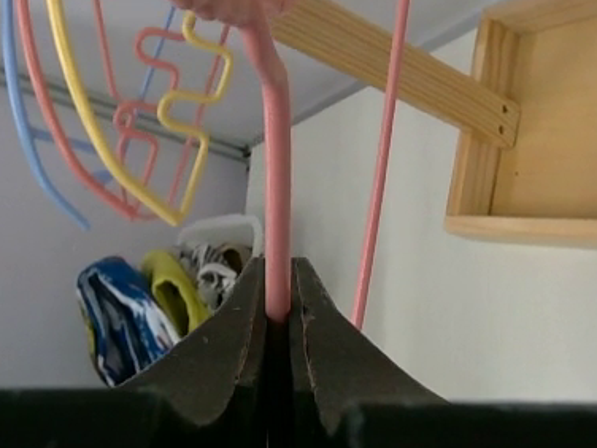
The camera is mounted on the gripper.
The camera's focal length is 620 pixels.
I'd like the distance from the camera to the point at (227, 135).
111.4 centimeters
I'd like the distance from the camera to the point at (427, 3).
72.4 centimeters
I'd like the distance from the camera to the point at (223, 186).
113.8 centimeters
I'd like the distance from the camera to the point at (297, 116).
99.4 centimeters
